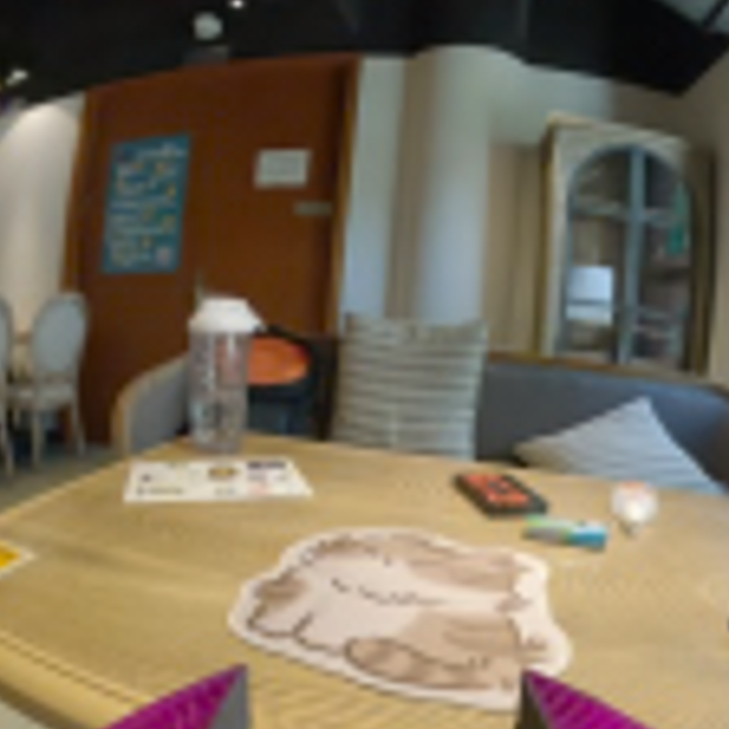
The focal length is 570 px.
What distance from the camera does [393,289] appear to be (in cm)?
307.0

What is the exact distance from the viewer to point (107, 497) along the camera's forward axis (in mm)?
620

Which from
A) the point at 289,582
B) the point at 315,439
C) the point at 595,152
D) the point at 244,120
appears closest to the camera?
the point at 289,582

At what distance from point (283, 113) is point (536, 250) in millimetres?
1636

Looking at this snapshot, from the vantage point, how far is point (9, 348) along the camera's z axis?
2.752m

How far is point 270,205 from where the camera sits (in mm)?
3190

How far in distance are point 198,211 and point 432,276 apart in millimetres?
1470

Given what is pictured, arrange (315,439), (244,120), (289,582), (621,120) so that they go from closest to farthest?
(289,582), (315,439), (621,120), (244,120)

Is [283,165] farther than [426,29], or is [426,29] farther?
[283,165]

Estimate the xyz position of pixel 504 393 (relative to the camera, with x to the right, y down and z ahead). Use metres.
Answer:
(0.414, 0.078, 1.660)

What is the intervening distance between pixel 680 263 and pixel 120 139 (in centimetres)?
333.5

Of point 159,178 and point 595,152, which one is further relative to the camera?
point 159,178

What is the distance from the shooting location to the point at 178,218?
3276 mm

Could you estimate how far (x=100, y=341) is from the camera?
347.0cm

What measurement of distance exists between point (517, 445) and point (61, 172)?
3.527 m

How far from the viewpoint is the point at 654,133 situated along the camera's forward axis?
2.301m

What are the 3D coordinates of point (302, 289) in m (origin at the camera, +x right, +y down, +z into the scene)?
(-0.350, -0.435, 3.227)

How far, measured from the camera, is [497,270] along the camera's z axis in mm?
2900

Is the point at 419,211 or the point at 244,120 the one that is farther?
the point at 244,120

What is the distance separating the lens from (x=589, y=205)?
2.461 meters

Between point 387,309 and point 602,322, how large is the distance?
1.155 meters

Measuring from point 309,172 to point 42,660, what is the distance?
3.119 m

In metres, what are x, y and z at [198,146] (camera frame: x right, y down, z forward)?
(-0.999, -1.367, 3.202)
